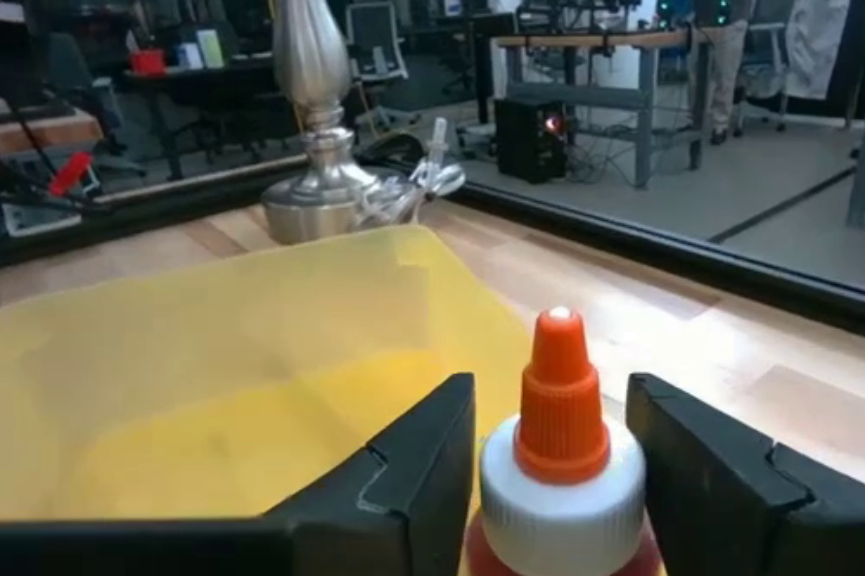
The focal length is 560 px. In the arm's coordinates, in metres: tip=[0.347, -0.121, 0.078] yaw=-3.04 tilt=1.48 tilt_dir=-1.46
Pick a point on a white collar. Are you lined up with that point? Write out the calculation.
White collar: pixel (561, 507)
Where the gripper would land if lowered vertically: below the picture
Gap right in the picture ≈ -0.003 m
Gap up in the picture ≈ -0.028 m (measured in the arm's xy plane; from this camera angle, the point appears above the landing spot)
Picture right, in the arm's axes = (cos(yaw), sin(yaw)) = (cos(-3.04), sin(-3.04)) = (-0.995, -0.101)
Picture up, in the arm's axes = (-sin(yaw), cos(yaw)) = (0.101, -0.995)
Move = gap right · picture right + gap up · picture up = -0.003 · (-0.995, -0.101) + (-0.028) · (0.101, -0.995) = (0.000, 0.028) m
Goal = tip + move = (0.347, -0.121) + (0.000, 0.028) = (0.347, -0.093) m
Distance to move = √(0.000² + 0.028²) = 0.028 m
Lined up (within 0.02 m)? 0.028 ≥ 0.02, so no
